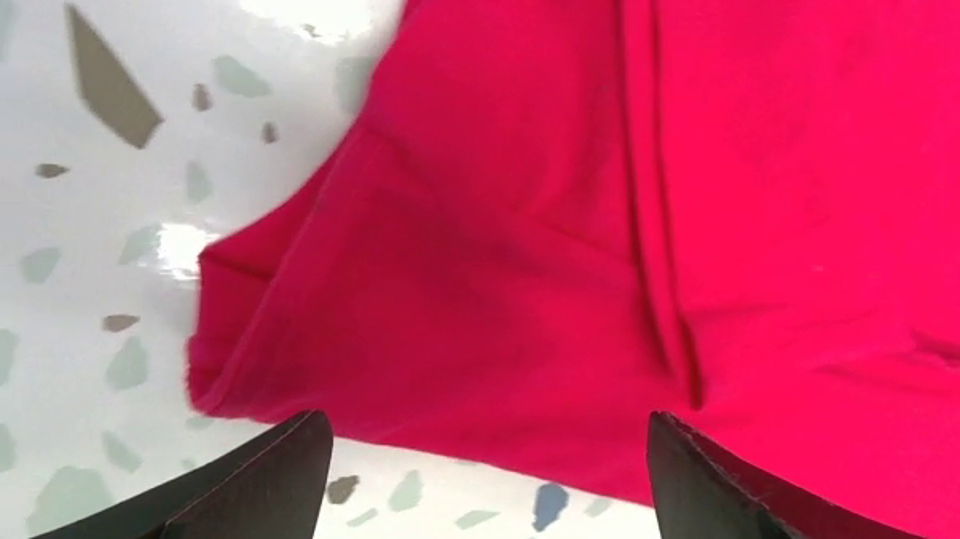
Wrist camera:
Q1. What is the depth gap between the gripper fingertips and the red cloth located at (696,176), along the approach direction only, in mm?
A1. 79mm.

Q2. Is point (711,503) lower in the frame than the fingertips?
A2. Yes.

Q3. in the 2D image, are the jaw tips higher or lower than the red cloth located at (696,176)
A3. Lower.

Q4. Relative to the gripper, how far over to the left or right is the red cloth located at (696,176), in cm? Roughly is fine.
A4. Right 6cm.

